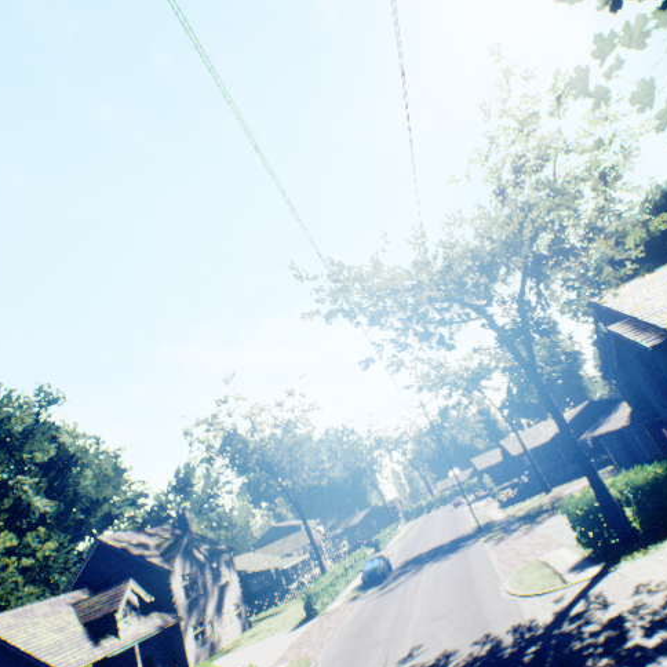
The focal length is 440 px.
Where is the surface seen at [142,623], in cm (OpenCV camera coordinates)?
(-1272, 1957, 3007)

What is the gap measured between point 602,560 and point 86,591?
33797mm

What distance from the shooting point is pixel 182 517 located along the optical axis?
4566 cm

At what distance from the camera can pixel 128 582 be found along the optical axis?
29389 millimetres

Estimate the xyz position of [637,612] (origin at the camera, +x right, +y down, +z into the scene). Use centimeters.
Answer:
(773, 708, 1067)

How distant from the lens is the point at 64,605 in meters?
29.6

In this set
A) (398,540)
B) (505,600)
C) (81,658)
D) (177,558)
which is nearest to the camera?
(505,600)

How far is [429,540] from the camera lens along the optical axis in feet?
152

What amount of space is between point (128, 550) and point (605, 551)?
33193 millimetres

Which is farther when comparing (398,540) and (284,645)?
(398,540)

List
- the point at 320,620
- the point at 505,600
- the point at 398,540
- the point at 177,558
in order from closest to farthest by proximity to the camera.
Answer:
the point at 505,600 → the point at 320,620 → the point at 177,558 → the point at 398,540

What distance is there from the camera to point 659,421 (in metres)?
26.9

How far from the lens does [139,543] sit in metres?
37.1

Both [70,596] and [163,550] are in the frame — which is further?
[163,550]

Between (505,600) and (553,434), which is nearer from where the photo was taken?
(505,600)

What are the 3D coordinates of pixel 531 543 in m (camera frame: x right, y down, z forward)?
(10.95, 11.57, 23.52)

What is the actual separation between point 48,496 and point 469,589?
194ft

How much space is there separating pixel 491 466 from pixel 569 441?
64.4 metres

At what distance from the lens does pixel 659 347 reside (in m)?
21.9

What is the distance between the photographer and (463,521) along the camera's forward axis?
5021cm

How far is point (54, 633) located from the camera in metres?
26.3

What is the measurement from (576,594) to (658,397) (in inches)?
621

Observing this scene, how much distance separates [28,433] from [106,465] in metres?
18.0
